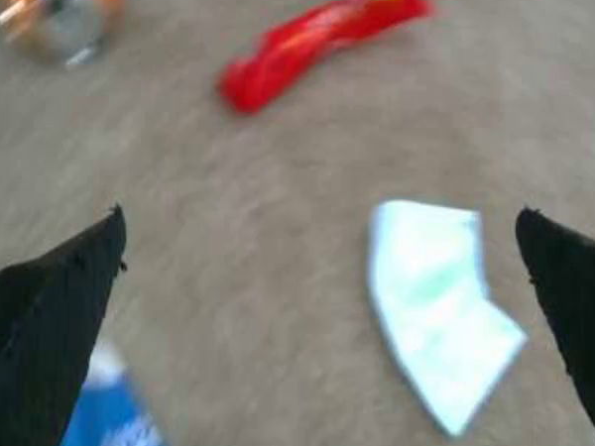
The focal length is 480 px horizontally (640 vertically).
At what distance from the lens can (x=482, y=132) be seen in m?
0.491

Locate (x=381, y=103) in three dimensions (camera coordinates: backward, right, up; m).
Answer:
(-0.472, 0.082, 0.089)

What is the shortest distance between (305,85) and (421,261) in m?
0.171

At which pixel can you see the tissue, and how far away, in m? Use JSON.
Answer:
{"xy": [437, 309], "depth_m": 0.359}

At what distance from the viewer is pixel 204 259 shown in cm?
34.7

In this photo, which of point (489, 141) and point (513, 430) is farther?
point (489, 141)

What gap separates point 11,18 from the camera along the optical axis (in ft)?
1.282

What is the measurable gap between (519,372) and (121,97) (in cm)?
35.8

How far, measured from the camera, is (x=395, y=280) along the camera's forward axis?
36.3 cm

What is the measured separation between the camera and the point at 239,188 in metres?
0.383

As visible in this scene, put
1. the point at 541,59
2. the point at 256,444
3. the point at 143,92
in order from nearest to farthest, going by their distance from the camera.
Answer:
the point at 256,444, the point at 143,92, the point at 541,59

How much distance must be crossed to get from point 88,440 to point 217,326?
0.098 meters

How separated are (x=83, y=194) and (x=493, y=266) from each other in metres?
0.333

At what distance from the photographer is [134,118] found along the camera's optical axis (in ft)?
1.270

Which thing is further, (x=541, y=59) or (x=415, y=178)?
(x=541, y=59)

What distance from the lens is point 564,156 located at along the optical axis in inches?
20.02

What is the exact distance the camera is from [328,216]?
0.392m

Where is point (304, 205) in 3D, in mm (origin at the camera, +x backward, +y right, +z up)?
(-391, 6, 11)
